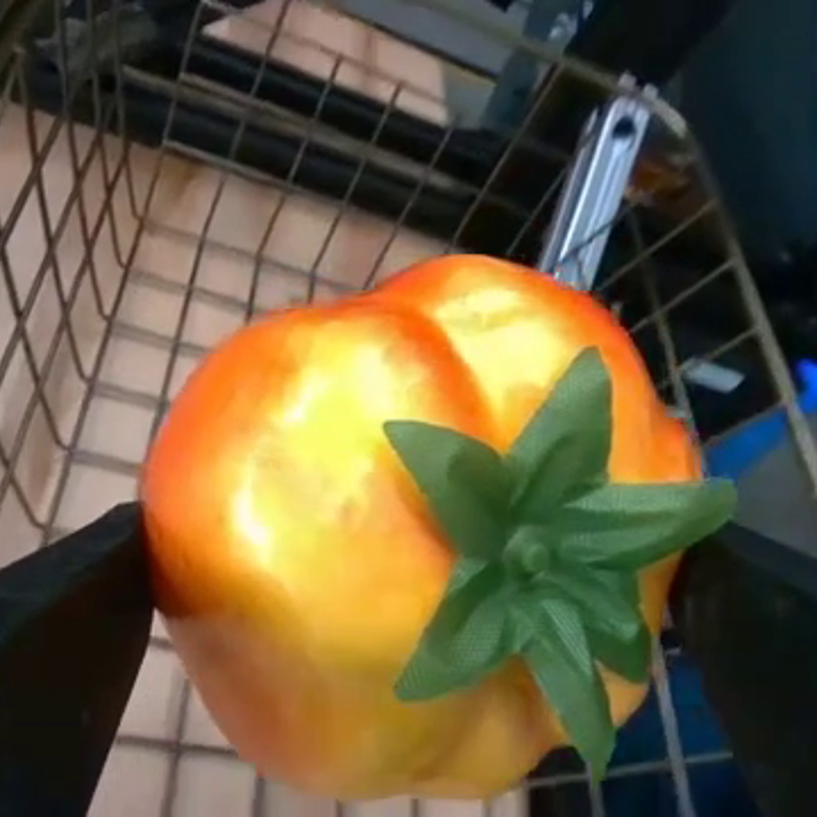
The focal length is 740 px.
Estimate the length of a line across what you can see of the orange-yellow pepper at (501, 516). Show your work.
Physical span ~ 7.2 cm
Opposite edges: (169, 629), (696, 451)
Span in pixels = sqrt((696 - 169)**2 + (629 - 451)**2) = 556 px
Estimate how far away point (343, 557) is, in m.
0.08
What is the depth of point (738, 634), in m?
0.09
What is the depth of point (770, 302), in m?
0.45
